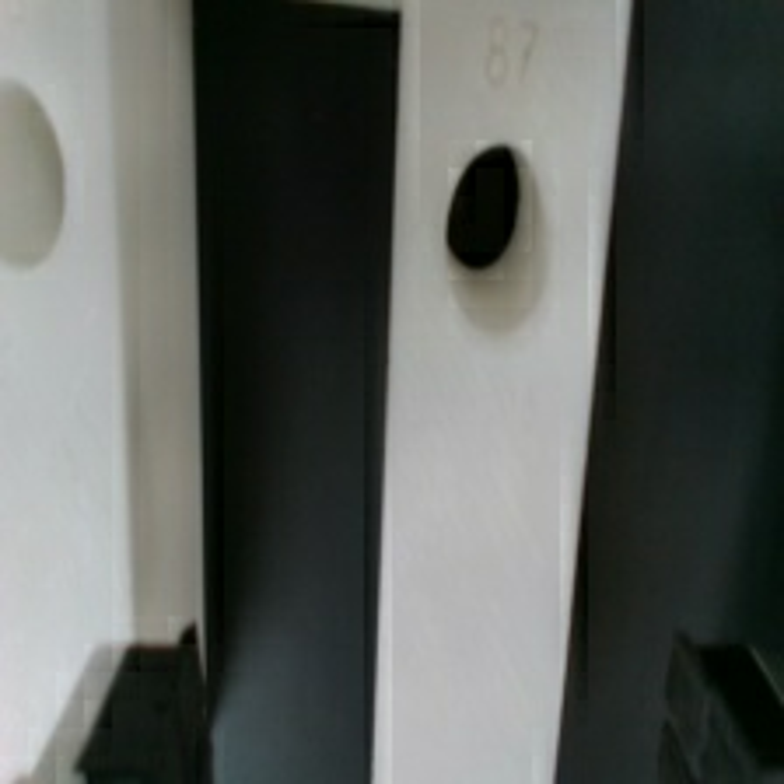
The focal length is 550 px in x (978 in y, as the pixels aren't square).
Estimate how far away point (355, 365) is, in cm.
11.5
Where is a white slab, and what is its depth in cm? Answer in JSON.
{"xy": [491, 372], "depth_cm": 8.3}
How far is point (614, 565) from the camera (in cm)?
12.0
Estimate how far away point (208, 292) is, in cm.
11.3
